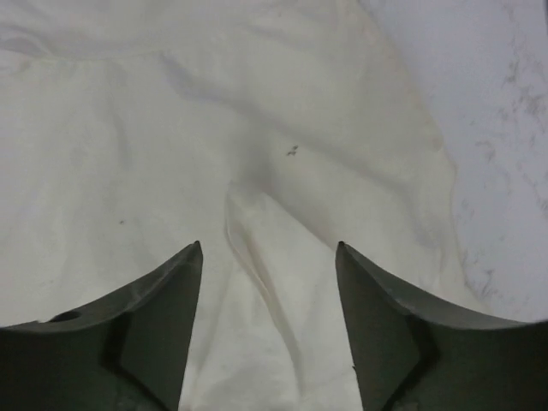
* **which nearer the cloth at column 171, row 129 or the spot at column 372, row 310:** spot at column 372, row 310
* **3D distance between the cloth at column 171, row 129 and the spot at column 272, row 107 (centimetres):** 7.7
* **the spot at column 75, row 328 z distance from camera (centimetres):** 6.1
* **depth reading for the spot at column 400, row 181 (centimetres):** 26.8
